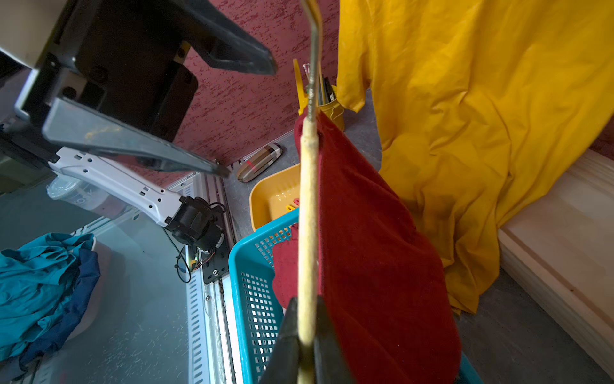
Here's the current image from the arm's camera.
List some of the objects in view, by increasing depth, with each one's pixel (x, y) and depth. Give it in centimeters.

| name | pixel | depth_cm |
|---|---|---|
| yellow shirt | [480, 107] | 36.9 |
| blue plastic basket | [259, 314] | 37.3 |
| dark blue cloth | [52, 341] | 44.1 |
| yellow plastic basket | [270, 199] | 58.2 |
| white laundry basket | [104, 253] | 60.5 |

